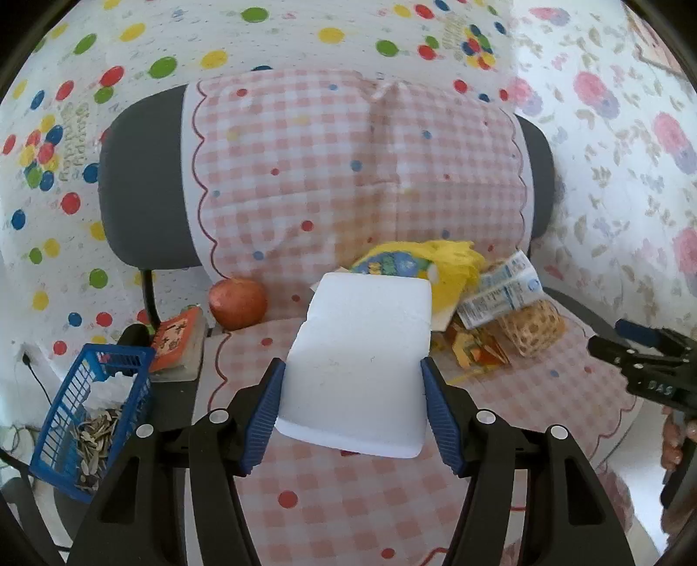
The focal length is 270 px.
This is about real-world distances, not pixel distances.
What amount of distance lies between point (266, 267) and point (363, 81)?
1.005 ft

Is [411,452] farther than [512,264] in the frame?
No

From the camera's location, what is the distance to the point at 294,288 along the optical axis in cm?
38.7

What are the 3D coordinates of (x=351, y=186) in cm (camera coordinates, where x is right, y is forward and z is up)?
(0.1, 32.2, 14.0)

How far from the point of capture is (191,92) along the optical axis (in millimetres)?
241

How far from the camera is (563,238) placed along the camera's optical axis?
569mm

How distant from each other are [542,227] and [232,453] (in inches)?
24.17

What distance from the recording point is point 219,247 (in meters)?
0.32

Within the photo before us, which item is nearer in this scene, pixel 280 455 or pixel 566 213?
pixel 280 455

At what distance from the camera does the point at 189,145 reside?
0.26 m

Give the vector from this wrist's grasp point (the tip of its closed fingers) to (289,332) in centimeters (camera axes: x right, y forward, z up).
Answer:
(-7.8, 20.5, -1.1)

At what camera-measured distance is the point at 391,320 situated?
138mm

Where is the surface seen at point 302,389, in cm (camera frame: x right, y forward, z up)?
(-2.1, 11.3, -4.1)

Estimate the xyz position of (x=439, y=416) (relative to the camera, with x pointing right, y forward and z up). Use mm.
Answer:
(32, 88, -43)

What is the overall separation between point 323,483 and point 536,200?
0.57m

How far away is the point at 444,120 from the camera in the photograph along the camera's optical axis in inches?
13.36

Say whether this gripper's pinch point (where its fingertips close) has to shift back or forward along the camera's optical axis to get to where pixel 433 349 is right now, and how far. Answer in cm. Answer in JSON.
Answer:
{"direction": "forward", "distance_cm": 15.0}

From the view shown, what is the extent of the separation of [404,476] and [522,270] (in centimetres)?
24.2

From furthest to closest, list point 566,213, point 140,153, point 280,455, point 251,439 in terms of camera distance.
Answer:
1. point 566,213
2. point 140,153
3. point 280,455
4. point 251,439

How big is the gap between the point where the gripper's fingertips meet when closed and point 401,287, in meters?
0.06

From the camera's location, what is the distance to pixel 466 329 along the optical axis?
12.07 inches

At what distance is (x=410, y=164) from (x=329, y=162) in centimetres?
11.9

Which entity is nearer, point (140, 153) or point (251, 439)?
point (251, 439)

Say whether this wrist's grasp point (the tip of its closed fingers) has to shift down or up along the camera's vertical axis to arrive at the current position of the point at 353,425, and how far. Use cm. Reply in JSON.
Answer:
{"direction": "down", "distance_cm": 1.8}

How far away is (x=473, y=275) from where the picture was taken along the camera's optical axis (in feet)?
0.95

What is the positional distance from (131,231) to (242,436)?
36.5cm

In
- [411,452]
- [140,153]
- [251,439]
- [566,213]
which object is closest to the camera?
[251,439]
